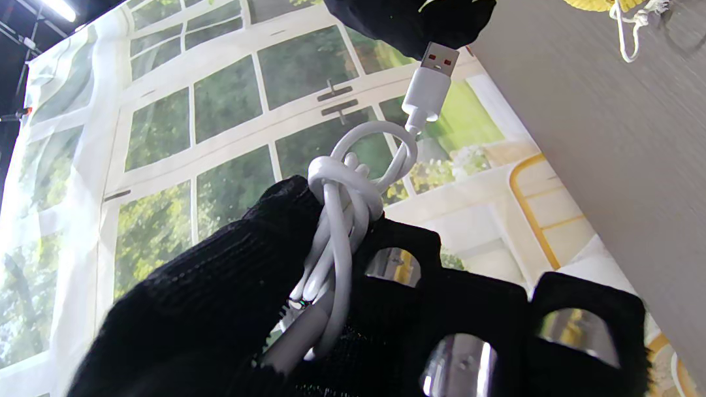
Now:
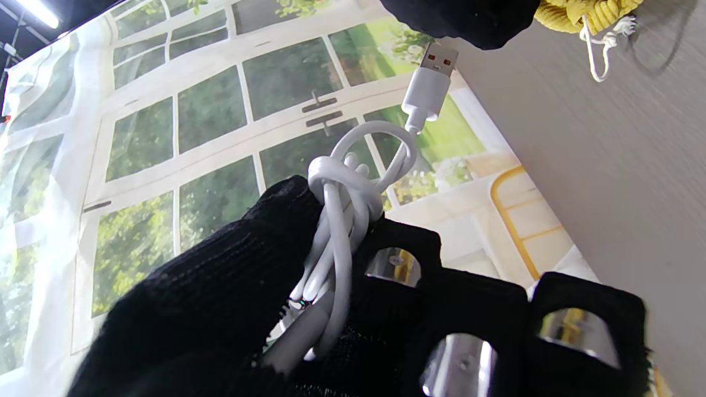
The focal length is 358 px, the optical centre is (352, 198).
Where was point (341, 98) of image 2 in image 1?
[357, 87]
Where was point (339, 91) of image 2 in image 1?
[354, 80]
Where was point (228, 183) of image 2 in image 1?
[245, 173]
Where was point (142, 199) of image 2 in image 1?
[161, 188]
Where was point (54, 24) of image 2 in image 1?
[71, 17]
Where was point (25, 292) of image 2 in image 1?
[50, 278]
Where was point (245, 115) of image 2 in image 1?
[261, 105]
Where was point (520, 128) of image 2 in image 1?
[540, 114]
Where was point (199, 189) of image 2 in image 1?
[216, 178]
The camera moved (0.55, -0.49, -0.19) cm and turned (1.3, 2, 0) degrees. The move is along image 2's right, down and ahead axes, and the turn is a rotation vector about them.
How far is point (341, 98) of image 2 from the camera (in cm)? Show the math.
Match in image 1: (357, 87)
Lens distortion: small
With the camera's turn undone = (357, 87) rotated by (-1.3, -2, 0) degrees = (345, 96)
Parallax in x = 345 - 341 = 4 px, too small to triangulate
Estimated depth ≈ 65.3 cm
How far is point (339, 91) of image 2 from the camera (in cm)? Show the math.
Match in image 1: (354, 80)
Lens distortion: small
With the camera's turn undone = (354, 80) rotated by (-1.3, -2, 0) degrees = (342, 89)
Parallax in x = 342 - 339 = 3 px, too small to triangulate
Estimated depth ≈ 66.1 cm
